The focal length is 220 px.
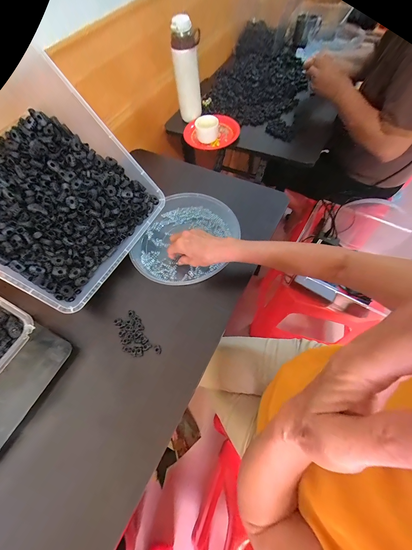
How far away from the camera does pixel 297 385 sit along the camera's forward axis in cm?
39.3

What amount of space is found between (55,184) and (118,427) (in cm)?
47.4

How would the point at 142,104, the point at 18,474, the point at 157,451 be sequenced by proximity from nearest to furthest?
the point at 18,474 < the point at 157,451 < the point at 142,104

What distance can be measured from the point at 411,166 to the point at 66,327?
109.2 cm

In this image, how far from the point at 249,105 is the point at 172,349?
31.09 inches

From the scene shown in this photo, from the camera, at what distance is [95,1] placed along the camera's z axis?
1.10m

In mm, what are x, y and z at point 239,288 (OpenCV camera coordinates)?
(77, 31, 495)

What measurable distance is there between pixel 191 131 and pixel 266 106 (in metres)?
0.27

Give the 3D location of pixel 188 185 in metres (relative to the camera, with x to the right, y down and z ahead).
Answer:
(-0.056, -0.287, 0.695)

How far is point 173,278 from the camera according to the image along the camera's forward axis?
443 millimetres

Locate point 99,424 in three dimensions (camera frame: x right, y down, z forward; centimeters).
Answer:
(-20.0, 28.2, 40.6)

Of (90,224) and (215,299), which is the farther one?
(215,299)

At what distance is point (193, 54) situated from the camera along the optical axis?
21.41 inches

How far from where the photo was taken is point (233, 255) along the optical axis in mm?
382

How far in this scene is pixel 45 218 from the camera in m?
0.39

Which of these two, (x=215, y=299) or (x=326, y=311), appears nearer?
(x=215, y=299)

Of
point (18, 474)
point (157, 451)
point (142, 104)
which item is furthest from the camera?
point (142, 104)

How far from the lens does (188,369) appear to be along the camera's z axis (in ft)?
1.67

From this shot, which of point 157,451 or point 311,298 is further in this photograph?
point 311,298

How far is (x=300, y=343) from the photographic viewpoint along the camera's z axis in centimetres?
53.2

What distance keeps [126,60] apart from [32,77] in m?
0.34

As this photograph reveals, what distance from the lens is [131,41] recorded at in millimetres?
552

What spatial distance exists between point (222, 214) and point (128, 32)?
1.705ft
